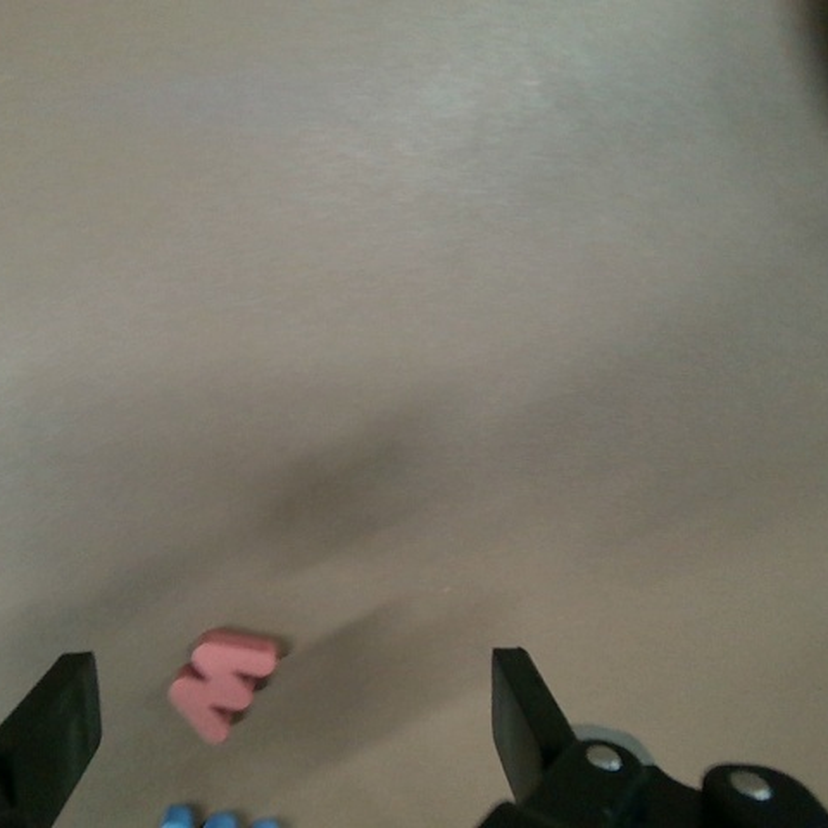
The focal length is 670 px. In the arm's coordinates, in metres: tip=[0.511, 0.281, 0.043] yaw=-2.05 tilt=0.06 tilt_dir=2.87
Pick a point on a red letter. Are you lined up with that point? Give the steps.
Red letter: pixel (225, 682)
Spot straight below the gripper: (302, 581)
Error right in the picture ≈ -0.024 m
Error up in the picture ≈ -0.030 m
Picture right, in the arm's axes = (cos(yaw), sin(yaw)) = (cos(-2.05), sin(-2.05)) = (-0.461, -0.887)
Picture up, in the arm's axes = (-sin(yaw), cos(yaw)) = (0.887, -0.461)
Move = error right · picture right + error up · picture up = -0.024 · (-0.461, -0.887) + (-0.030) · (0.887, -0.461) = (-0.016, 0.035) m
Target = tip + move = (0.511, 0.281) + (-0.016, 0.035) = (0.495, 0.316) m
Length of the move = √((-0.016)² + 0.035²) = 0.038 m
Lined up (within 0.02 m)? 0.038 ≥ 0.02, so no
